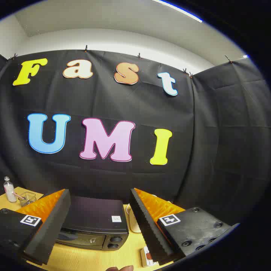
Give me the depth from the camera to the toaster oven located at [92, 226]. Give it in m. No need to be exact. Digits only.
0.24
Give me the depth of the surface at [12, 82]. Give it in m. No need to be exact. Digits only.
0.53
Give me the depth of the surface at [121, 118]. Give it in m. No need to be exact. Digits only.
0.85
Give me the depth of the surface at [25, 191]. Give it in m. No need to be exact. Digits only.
0.52
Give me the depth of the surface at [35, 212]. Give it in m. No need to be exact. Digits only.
0.06
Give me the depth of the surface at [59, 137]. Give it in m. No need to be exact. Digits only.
0.69
